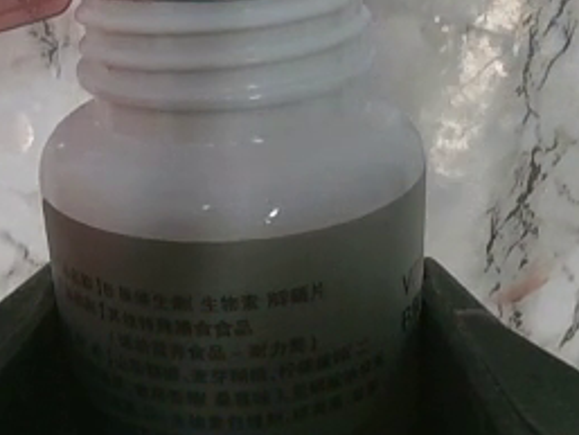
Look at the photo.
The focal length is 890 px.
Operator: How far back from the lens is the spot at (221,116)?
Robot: 9.6 cm
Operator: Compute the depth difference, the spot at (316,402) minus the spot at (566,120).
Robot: -7.1 cm
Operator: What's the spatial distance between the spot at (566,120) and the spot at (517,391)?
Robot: 10.1 cm
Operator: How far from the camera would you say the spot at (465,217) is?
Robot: 18.6 cm
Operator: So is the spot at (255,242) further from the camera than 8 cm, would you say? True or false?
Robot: true
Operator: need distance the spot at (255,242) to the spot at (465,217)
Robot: 10.0 cm
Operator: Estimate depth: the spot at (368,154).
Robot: 10.0 cm
